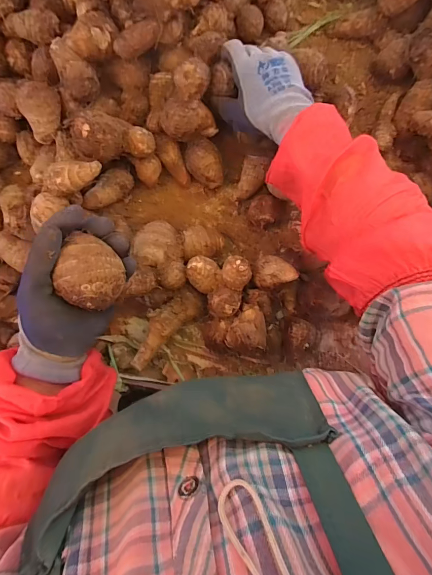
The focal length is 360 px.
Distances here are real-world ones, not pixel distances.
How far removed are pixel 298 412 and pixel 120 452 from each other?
12.5cm

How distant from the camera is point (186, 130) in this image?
1.500 feet

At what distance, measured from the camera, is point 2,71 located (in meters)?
0.504

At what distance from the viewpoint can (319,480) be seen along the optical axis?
0.699 feet

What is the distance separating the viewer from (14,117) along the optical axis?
0.477 m

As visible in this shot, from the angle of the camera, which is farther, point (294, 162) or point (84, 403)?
point (294, 162)

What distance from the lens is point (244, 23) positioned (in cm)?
50.6

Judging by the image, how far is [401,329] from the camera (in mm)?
277

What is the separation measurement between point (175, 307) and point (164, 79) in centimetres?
30.8

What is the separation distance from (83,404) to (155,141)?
12.80 inches

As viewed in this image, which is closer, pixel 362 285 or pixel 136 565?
pixel 136 565

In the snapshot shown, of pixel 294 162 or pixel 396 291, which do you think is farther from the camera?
pixel 294 162

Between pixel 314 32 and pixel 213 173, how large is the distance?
10.65 inches

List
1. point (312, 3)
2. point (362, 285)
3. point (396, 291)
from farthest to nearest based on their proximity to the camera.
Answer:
point (312, 3), point (362, 285), point (396, 291)

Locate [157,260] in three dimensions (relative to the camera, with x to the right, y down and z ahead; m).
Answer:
(-0.068, -0.031, 0.426)

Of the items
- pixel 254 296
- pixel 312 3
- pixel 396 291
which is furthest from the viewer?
pixel 312 3

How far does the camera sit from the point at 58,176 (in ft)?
1.371

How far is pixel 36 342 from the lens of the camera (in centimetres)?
34.2

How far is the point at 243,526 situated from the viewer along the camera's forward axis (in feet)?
0.623

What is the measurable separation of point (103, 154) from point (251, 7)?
0.295 metres

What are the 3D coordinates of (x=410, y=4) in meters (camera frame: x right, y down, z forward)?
(0.251, -0.366, 0.469)

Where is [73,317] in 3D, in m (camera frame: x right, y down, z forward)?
(-0.135, 0.028, 0.344)

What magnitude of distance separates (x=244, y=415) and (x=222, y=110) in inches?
14.62
